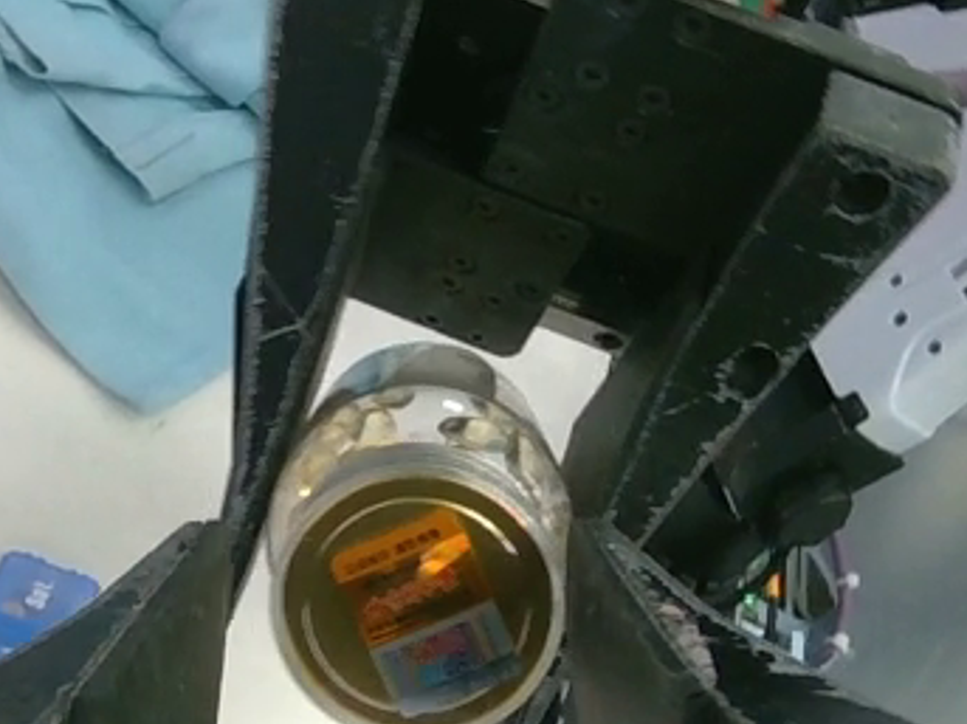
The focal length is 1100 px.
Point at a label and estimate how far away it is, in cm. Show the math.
Location: (413, 578)
Opposite edges: (389, 529), (464, 700)
Size in pixels = sqrt((464 - 389)**2 + (700 - 529)**2) = 187 px
Real size ~ 2.6 cm
Distance = focal length * real size / size in pixels = 1100 * 2.6 / 187 = 15.3 cm
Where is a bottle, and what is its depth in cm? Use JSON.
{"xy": [421, 514], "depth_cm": 14.7}
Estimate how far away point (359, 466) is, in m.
0.151
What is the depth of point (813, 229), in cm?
15.6
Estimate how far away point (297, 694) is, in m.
0.453
